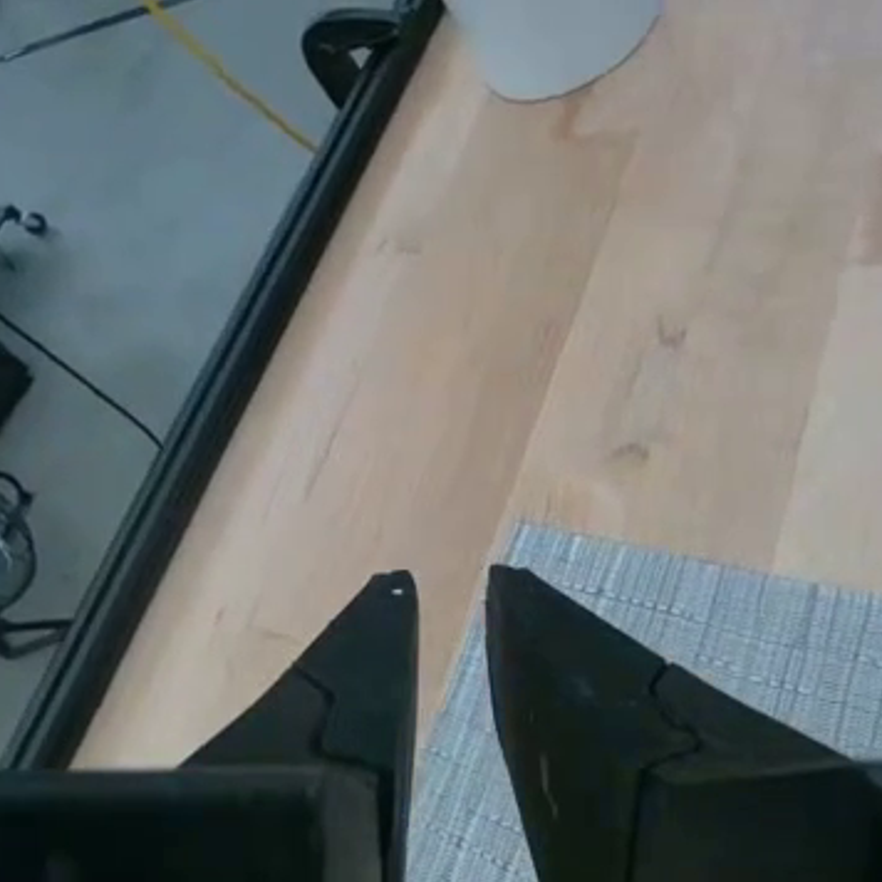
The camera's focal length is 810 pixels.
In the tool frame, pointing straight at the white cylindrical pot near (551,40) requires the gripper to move up.
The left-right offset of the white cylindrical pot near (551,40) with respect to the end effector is 74 mm right.
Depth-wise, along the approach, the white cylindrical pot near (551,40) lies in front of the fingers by 317 mm.
